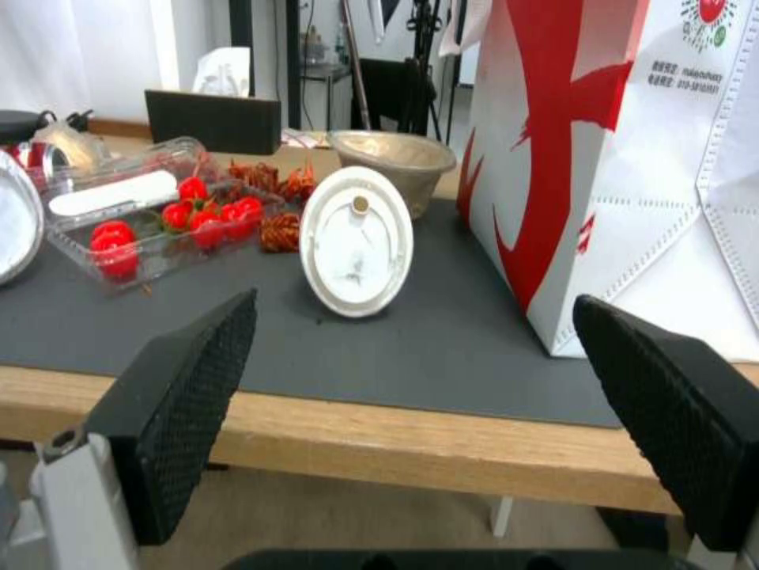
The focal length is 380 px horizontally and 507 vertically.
**Question:** Would you say the beige shallow bowl or the red-and-white takeout bag is farther from the camera?
Options: the beige shallow bowl | the red-and-white takeout bag
**Answer:** the beige shallow bowl

**Question:** Could you tell me the width of the white lid?
Options: 0.091 m | 0.053 m
**Answer:** 0.091 m

